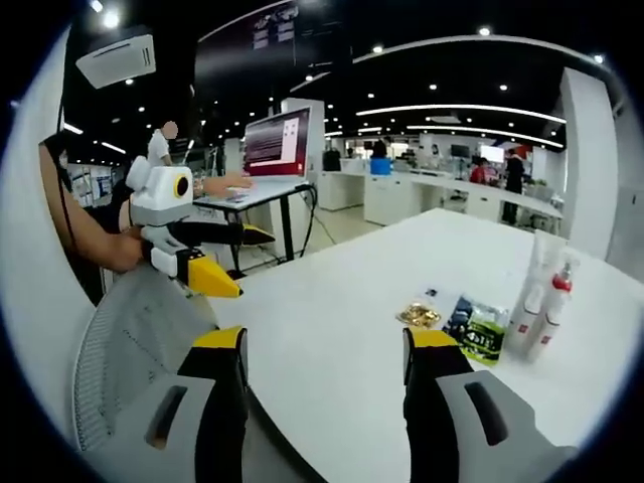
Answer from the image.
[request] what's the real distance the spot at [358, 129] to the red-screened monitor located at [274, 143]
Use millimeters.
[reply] 5420 millimeters
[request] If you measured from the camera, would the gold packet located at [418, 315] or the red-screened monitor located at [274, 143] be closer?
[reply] The gold packet
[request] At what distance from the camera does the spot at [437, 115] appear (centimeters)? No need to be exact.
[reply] 467 centimeters
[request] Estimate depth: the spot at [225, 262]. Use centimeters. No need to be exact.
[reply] 185 centimeters
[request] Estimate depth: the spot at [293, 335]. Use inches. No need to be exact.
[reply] 12 inches
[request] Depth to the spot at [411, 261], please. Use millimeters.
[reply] 537 millimeters
